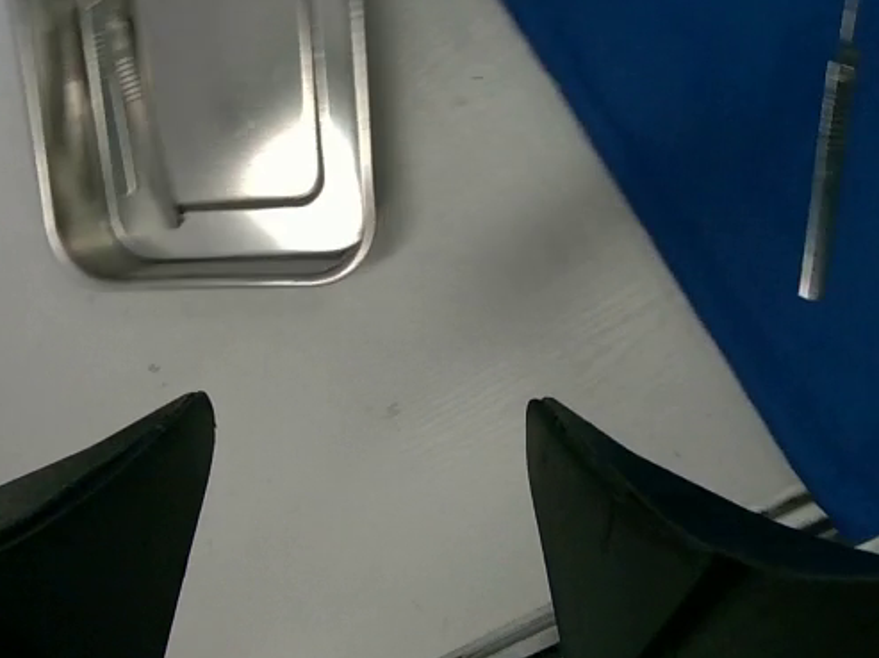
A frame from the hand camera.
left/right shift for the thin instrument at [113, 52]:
left by 14 cm
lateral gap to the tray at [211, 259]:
left by 9 cm
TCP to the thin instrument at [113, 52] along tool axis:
25 cm
